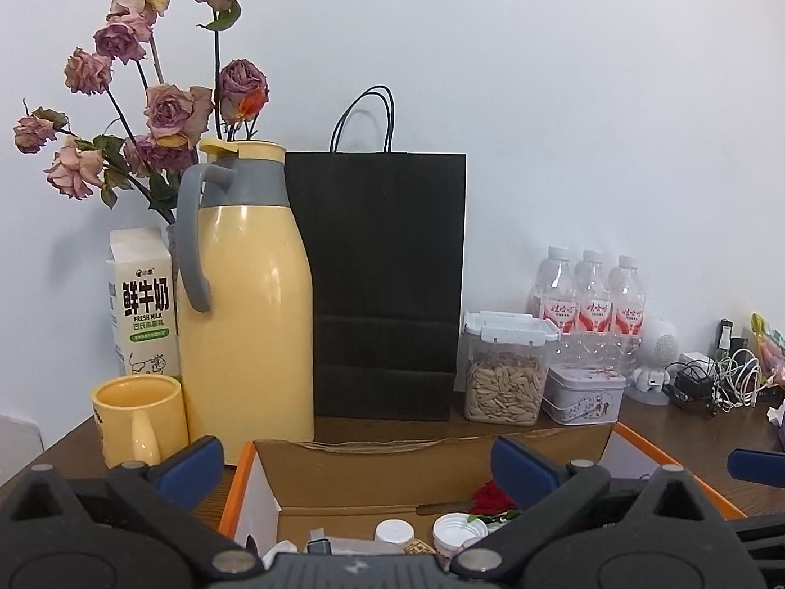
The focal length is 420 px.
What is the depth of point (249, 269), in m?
0.36
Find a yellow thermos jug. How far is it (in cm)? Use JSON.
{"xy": [243, 288], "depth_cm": 35.9}
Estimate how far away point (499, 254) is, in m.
0.59
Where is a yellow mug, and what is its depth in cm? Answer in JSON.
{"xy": [140, 415], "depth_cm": 33.0}
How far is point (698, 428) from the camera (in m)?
0.46
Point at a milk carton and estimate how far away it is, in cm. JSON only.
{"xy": [140, 283], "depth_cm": 44.4}
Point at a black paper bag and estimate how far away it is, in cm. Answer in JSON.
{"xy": [381, 219], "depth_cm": 48.3}
